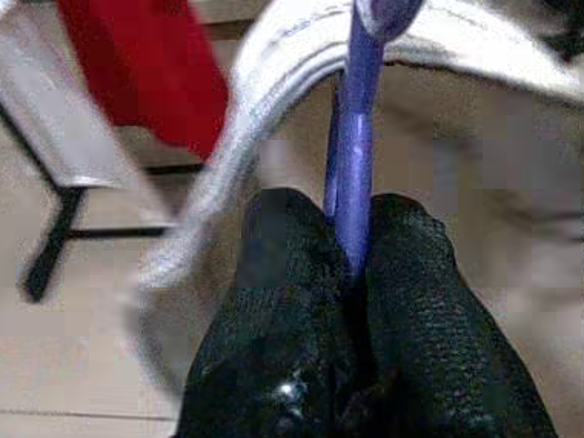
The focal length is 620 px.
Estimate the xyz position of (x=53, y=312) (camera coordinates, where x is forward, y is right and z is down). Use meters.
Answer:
(0.939, -0.355, 0.138)

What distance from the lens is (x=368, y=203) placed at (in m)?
0.085

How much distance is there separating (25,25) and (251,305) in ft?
2.491

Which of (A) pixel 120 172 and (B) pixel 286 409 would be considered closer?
(B) pixel 286 409

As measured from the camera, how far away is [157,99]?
789mm

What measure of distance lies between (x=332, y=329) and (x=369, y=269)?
1.5 centimetres

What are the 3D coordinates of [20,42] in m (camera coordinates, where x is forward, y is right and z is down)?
(0.730, -0.327, -0.213)

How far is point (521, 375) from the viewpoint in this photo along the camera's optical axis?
2.46 inches

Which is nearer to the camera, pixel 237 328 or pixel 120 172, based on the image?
pixel 237 328

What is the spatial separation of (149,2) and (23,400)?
575mm

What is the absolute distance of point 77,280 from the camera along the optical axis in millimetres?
960

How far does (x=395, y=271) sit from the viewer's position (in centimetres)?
7.4

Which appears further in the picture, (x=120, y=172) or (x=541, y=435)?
(x=120, y=172)

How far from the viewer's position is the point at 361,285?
0.079 metres

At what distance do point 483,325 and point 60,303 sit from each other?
0.958 m

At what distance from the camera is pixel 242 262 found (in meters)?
0.075

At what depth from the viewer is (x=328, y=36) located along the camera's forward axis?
0.113 meters

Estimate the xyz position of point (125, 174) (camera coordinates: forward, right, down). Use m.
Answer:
(0.910, -0.244, -0.066)

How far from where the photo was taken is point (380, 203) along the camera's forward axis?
0.281 ft

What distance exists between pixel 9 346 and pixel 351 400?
0.967m
